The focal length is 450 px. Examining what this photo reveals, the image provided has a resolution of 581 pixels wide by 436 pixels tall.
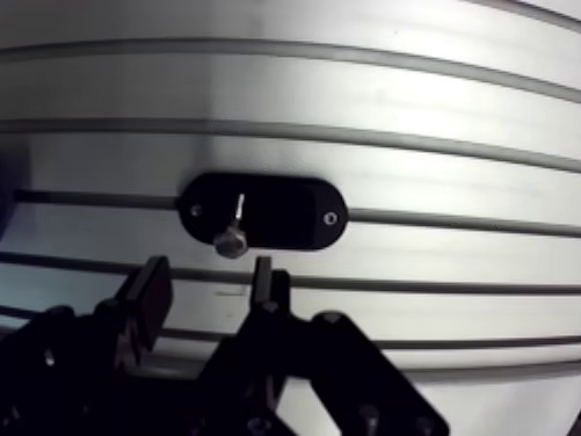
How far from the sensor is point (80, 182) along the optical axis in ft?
0.90

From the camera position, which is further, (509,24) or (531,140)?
(531,140)

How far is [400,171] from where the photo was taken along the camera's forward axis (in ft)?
0.90

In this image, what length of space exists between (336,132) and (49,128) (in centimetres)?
19.3

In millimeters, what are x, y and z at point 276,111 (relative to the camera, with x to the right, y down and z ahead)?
(-8, -63, 261)

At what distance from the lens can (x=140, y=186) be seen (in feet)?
0.90

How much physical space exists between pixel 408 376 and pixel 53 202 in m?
0.29

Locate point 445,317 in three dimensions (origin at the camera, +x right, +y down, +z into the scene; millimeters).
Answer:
(115, 73, 311)

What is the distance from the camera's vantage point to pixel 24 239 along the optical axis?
0.29 metres

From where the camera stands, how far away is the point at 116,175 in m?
0.27

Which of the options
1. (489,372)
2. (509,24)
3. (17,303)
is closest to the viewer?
(509,24)

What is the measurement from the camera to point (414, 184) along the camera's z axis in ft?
0.91

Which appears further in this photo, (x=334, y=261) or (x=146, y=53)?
(x=334, y=261)

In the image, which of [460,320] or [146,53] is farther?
[460,320]

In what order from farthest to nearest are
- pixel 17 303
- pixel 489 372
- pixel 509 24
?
1. pixel 489 372
2. pixel 17 303
3. pixel 509 24

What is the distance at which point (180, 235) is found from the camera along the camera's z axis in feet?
0.94

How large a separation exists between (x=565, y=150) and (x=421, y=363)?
7.70 inches

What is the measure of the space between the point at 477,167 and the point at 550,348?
186 mm

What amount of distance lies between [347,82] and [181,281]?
171 mm

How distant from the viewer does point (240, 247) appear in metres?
0.23

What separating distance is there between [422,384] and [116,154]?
0.918 feet

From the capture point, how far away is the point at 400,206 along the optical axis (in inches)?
11.06

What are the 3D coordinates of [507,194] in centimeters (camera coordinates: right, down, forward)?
(14.9, -1.7, 27.9)
